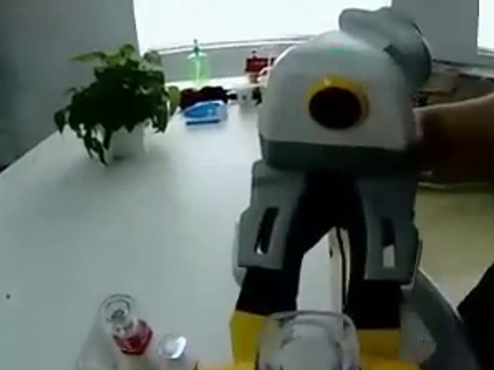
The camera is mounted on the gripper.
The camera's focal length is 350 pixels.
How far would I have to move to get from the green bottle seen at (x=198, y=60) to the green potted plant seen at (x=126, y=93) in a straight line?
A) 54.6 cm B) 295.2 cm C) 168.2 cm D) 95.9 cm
D) 95.9 cm
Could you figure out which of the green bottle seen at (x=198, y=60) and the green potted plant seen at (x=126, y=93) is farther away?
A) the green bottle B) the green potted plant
A) the green bottle
